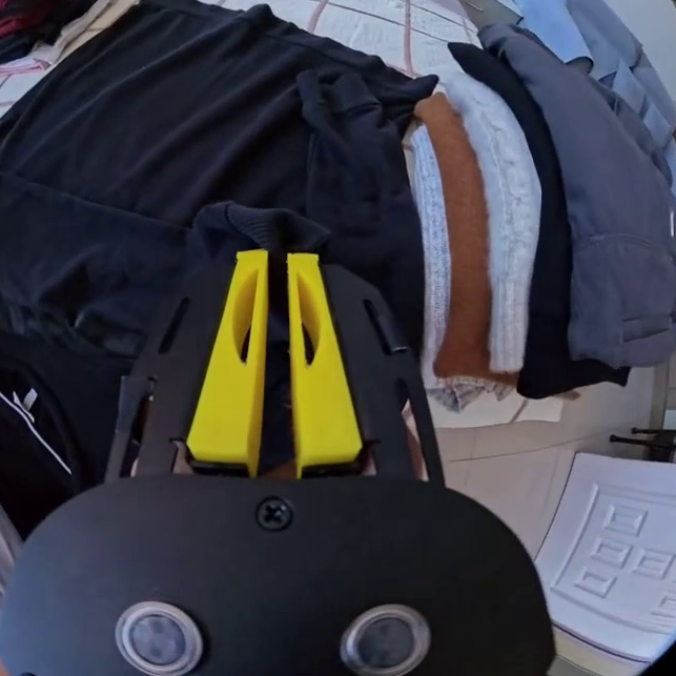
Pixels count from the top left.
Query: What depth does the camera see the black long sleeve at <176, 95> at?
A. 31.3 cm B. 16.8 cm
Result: A
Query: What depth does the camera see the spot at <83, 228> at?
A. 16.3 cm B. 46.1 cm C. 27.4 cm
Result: C
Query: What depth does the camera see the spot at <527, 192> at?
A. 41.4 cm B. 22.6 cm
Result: B
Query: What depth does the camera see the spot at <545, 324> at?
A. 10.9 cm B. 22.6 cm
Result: B
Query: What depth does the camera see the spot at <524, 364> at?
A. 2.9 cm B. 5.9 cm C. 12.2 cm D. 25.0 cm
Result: D
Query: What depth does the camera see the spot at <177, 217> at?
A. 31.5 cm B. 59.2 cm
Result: A
